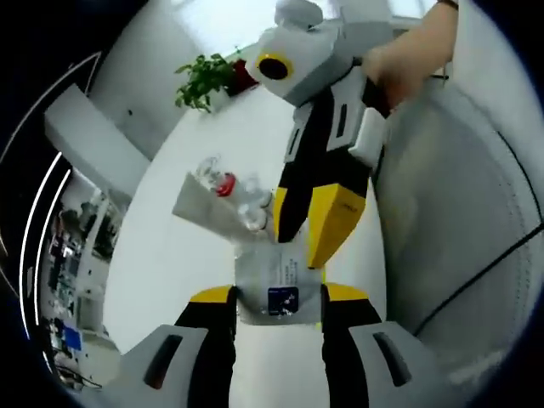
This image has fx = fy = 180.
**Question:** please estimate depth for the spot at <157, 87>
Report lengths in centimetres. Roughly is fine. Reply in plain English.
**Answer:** The depth of the spot at <157, 87> is 190 centimetres.

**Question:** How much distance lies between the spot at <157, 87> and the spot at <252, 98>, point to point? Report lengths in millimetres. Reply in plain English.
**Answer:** The segment joining the spot at <157, 87> and the spot at <252, 98> has a length of 2412 millimetres.

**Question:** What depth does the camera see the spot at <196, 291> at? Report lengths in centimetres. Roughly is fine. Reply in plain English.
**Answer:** Relative to the camera, the spot at <196, 291> sits at a depth of 34 centimetres.

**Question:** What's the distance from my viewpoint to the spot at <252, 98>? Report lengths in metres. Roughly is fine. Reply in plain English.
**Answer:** The distance between the lens and the spot at <252, 98> is 0.76 metres.

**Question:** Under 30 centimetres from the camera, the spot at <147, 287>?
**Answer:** no

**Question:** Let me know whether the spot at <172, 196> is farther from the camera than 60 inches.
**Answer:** no

